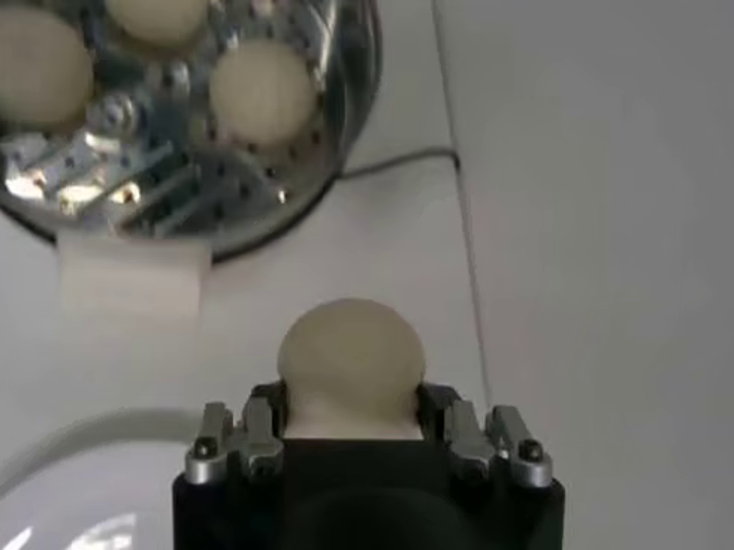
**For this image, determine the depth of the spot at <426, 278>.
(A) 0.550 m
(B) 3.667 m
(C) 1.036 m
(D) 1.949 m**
A

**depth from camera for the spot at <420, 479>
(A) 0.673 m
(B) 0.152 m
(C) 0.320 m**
B

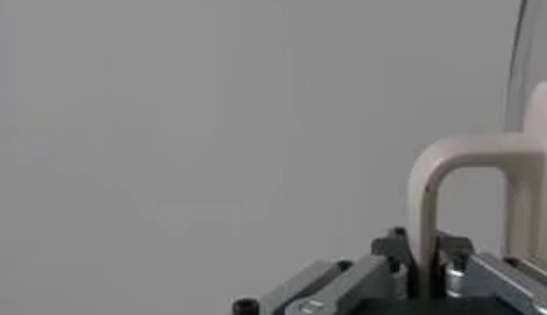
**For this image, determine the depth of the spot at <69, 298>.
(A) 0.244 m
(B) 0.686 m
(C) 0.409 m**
B

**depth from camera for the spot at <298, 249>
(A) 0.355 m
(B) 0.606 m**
B

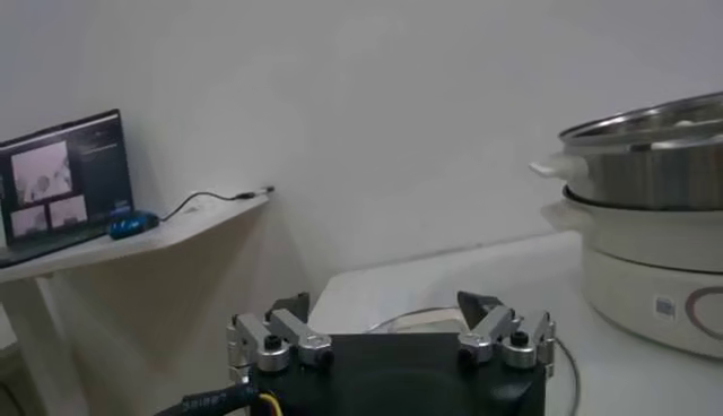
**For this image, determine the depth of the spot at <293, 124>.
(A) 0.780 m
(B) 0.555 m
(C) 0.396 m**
A

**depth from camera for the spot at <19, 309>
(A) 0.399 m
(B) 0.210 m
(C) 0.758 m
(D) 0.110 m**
C

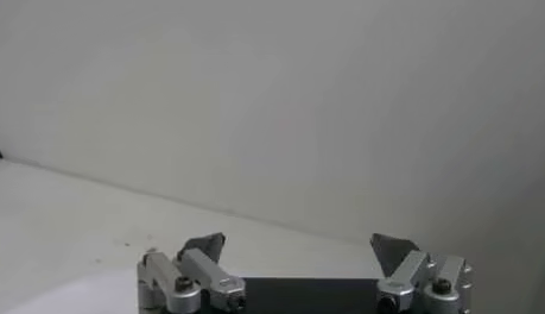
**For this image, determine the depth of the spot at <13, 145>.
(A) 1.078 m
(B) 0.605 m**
B

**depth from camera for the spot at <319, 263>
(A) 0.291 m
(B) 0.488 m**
B

